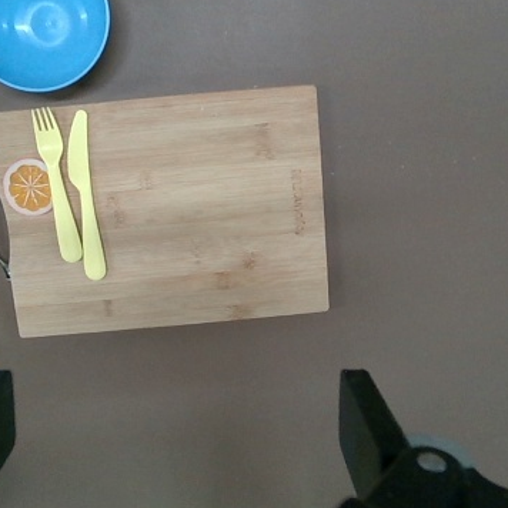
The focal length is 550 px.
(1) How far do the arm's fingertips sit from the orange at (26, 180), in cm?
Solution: Close to 43.0 centimetres.
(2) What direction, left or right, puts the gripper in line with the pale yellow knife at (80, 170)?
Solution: Left, no doubt.
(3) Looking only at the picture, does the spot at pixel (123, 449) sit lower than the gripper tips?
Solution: Yep.
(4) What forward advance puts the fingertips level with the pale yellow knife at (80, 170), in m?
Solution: About 0.393 metres along the axis.
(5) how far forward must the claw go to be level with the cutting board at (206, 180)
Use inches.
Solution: About 15.7 inches, forward only.
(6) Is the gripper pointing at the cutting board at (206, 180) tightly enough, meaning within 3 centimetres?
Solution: Yep
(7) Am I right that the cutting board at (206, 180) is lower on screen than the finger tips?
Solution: Nope.
